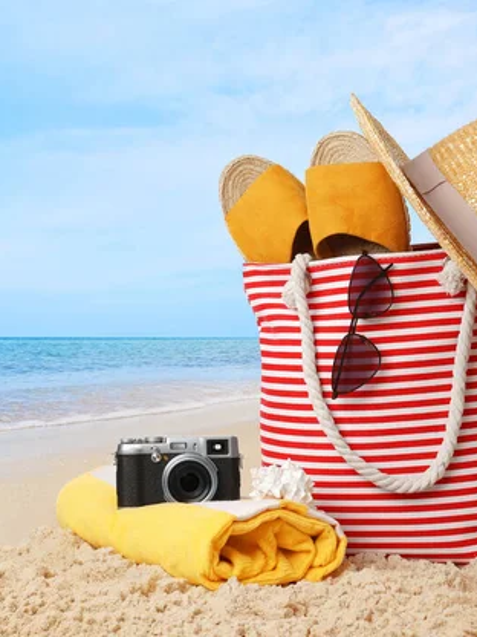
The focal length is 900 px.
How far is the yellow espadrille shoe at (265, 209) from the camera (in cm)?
234.6
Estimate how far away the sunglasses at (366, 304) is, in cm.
211.1
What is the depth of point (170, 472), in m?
2.289
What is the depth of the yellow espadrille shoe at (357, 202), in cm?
218.6
